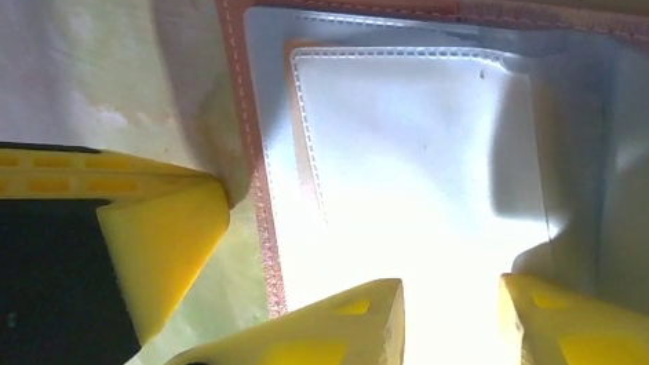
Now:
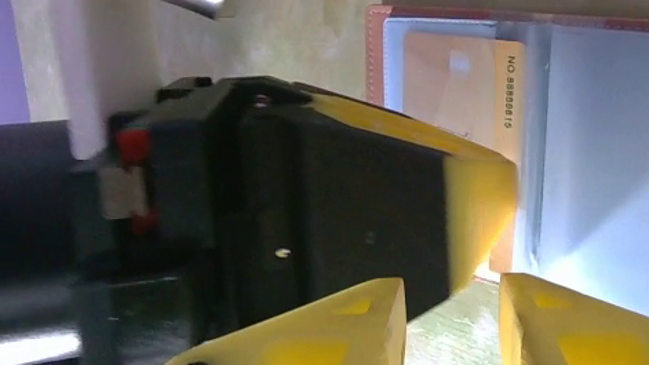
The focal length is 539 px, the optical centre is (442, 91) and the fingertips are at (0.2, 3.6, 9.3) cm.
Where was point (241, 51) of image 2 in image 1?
[57, 16]
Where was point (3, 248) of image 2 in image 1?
out of view
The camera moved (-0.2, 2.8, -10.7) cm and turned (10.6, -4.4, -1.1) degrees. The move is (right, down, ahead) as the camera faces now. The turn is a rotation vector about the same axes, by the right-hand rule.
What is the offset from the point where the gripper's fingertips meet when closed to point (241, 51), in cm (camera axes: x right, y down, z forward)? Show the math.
Match in image 1: (57, 16)
Lens distortion: small
Without the rotation = (57, 16) rotated by (-10.6, 4.4, 1.1) degrees = (120, 111)
Disparity in x = 120 - 241 = -121 px
Pixels from centre = 120 - 442 = -322 px
Depth = (focal length * move right - pixels from centre * move ahead) / disparity = (539 * (-0.2) - (-322) * (-10.7)) / (-121) = (-107.8 - 3445.4) / (-121) = -3553.2 / (-121) = 29.4 cm
Right of the camera = (x - centre x) * depth / focal length = (241 - 442) * 29.4 / 539 = -11.0 cm
Down from the camera = (y - centre y) * depth / focal length = (51 - 91) * 29.4 / 539 = -2.2 cm
From the fingertips = (right, down, depth) - fingertips = (-11.0, -2.2, 29.4) - (0.2, 3.6, 9.3) = (-11.2, -5.8, 20.1) cm
Would the fingertips close on that exact spot? no
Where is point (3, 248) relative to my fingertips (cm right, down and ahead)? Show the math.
Match in image 1: out of view, so can't triangulate
Depth by eye: about 10.6 cm
Right of the camera: about -8.8 cm
Down from the camera: about 3.1 cm
From the fingertips = (right, down, depth) - fingertips = (-8.8, 3.1, 10.6) - (0.2, 3.6, 9.3) = (-9.0, -0.5, 1.3) cm
Would the fingertips close on that exact spot? no
